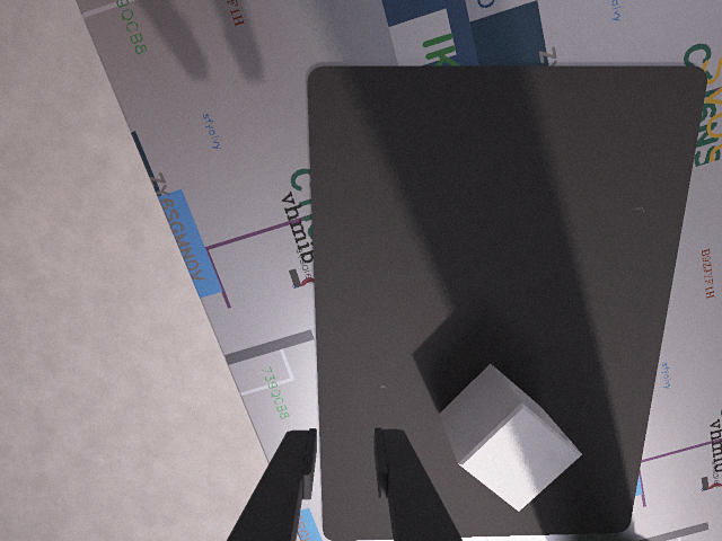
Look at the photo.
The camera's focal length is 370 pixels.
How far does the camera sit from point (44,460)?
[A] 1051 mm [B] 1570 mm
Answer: A
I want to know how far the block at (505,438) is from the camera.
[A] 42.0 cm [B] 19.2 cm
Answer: B
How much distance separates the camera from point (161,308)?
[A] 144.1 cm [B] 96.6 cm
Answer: B
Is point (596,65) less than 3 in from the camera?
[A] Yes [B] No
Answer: B
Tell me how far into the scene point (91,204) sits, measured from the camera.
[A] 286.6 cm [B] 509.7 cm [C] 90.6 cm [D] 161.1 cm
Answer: C
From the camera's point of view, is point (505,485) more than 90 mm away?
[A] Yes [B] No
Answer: A
